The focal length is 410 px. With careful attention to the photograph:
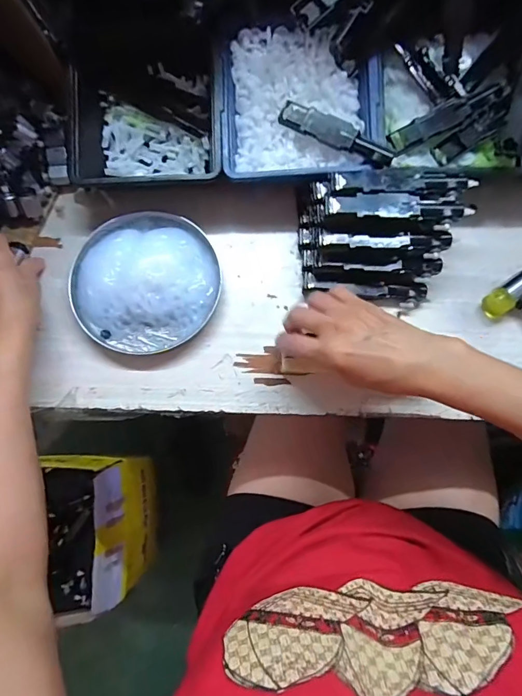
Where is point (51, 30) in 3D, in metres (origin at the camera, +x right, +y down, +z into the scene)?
(-0.192, -0.290, 0.374)

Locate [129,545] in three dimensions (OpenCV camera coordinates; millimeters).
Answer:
(-234, 352, 728)

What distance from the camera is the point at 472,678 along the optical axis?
20.4cm

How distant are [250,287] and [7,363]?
224mm

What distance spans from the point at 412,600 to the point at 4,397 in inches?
12.73

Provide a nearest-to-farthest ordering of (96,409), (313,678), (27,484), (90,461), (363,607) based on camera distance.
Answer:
(313,678) → (363,607) → (27,484) → (96,409) → (90,461)

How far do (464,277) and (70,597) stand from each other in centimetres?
73.1

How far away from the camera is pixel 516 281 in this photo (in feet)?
1.308

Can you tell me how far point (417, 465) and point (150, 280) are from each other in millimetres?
431

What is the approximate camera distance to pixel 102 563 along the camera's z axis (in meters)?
0.627

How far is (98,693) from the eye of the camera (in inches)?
30.97

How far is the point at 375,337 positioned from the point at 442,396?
0.209 feet

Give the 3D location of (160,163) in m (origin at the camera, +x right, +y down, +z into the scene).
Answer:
(-0.107, -0.197, 0.435)

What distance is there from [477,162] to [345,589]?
0.394 metres

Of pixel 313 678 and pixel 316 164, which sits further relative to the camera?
pixel 316 164

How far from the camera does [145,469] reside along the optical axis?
2.826 ft

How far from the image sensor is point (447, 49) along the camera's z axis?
391 mm

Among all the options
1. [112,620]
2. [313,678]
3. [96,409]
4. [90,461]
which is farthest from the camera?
[112,620]

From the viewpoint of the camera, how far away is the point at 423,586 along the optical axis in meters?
0.260

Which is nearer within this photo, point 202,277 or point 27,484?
point 27,484

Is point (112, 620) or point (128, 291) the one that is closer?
point (128, 291)

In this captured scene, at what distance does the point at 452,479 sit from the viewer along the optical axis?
1.764 feet

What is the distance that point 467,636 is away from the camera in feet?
0.721
